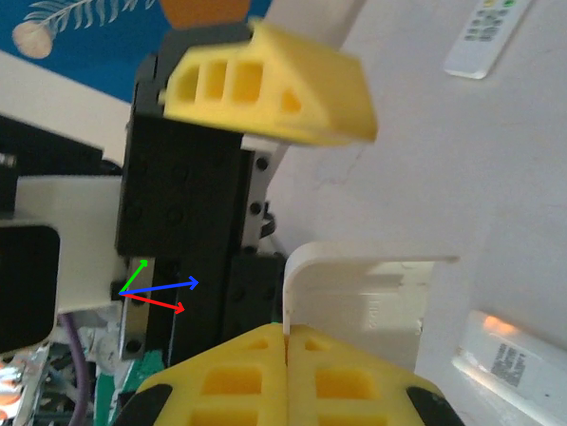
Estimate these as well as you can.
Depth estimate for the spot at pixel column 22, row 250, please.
4.4 inches

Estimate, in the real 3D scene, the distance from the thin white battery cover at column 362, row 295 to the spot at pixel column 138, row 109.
3.6 inches

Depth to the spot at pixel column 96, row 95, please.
24.0 inches

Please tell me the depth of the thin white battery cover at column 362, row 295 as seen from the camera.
3.8 inches

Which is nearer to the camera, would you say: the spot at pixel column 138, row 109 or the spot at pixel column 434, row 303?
the spot at pixel column 138, row 109

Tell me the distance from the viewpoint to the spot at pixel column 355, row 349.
3.0 inches

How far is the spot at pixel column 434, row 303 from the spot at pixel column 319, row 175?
11.5 inches

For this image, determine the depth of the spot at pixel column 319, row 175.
23.7 inches

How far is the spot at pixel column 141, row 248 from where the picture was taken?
5.3 inches

